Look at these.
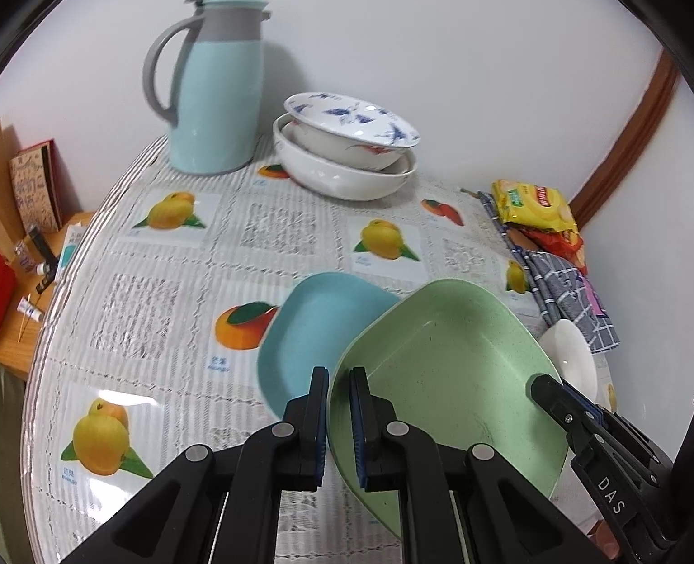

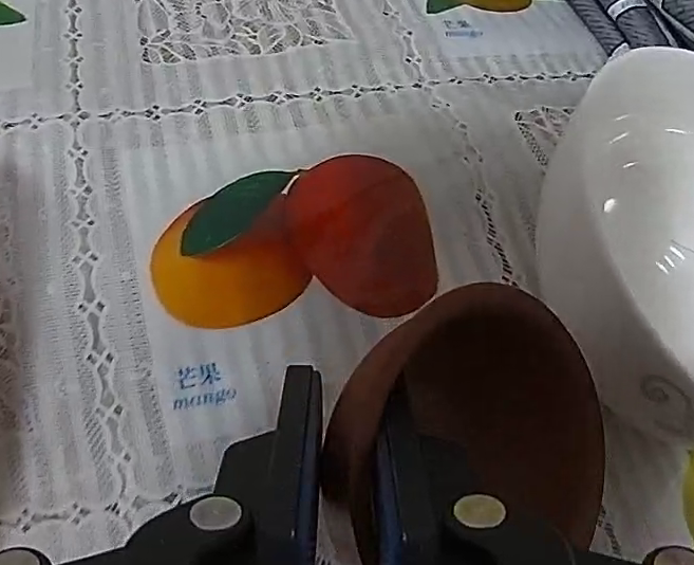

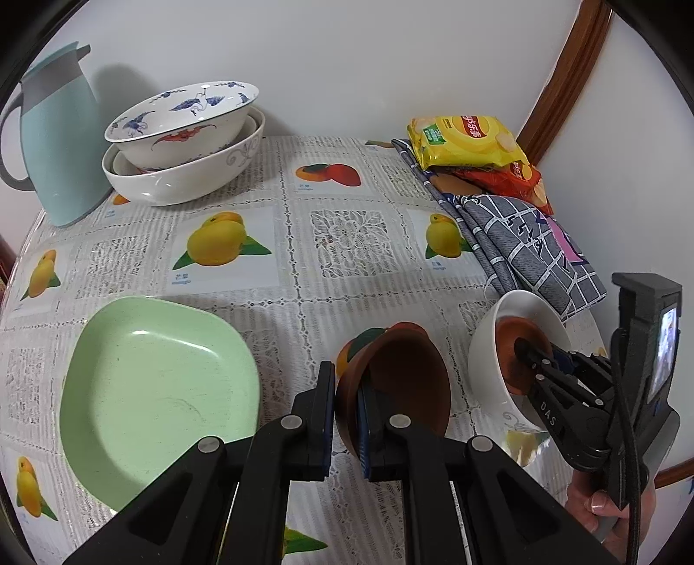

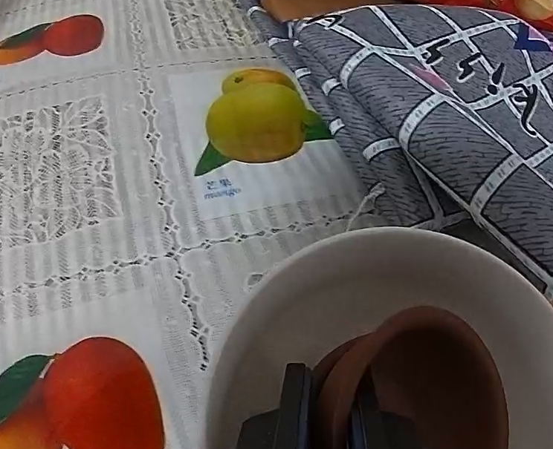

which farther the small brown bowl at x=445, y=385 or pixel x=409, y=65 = pixel x=409, y=65
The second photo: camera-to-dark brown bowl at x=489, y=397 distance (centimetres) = 14.2
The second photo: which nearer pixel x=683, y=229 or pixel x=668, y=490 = pixel x=668, y=490
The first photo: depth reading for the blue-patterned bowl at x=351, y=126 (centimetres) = 38.8
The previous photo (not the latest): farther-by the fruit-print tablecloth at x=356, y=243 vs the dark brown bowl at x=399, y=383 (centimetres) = 11.6
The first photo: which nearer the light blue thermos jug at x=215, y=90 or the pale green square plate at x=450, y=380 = pale green square plate
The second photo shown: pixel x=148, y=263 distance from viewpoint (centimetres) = 17.2
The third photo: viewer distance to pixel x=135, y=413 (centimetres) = 12.9
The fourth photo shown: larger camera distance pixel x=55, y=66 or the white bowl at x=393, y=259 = pixel x=55, y=66
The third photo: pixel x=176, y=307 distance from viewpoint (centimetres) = 14.5
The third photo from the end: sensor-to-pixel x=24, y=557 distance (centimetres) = 6.9
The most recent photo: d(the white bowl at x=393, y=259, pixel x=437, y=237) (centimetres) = 1.5
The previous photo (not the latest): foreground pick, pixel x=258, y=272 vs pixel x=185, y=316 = pixel x=185, y=316
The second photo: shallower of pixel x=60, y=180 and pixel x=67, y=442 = pixel x=67, y=442
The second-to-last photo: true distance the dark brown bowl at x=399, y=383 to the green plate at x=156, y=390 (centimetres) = 15.7
